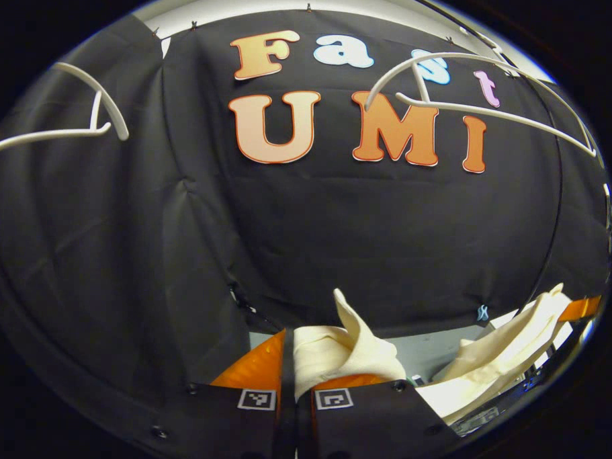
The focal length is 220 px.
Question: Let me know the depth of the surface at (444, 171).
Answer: It's roughly 0.749 meters from the lens.

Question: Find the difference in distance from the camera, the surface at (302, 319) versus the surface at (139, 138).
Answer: The surface at (302, 319) is 0.617 meters farther back.

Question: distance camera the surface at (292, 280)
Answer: I'd estimate 1.000 meters.

